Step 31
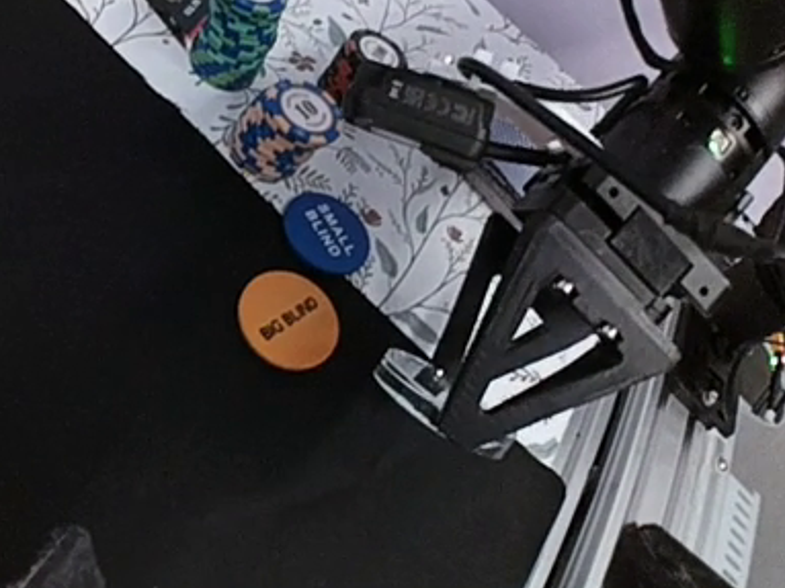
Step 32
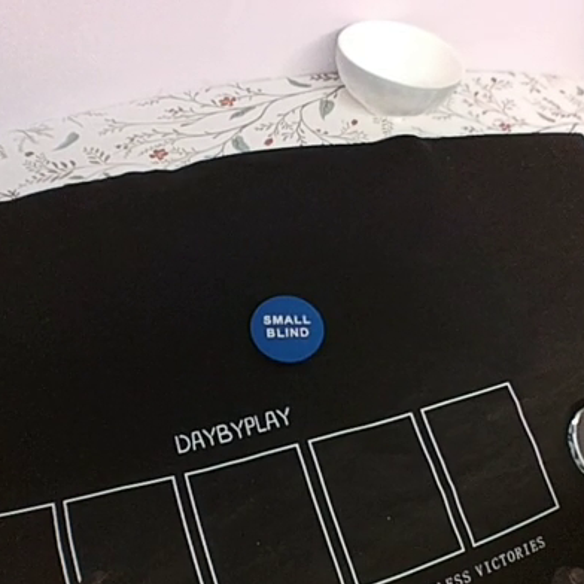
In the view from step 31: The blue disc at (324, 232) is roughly 1.9 inches across.
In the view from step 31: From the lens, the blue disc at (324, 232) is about 13.8 inches away.
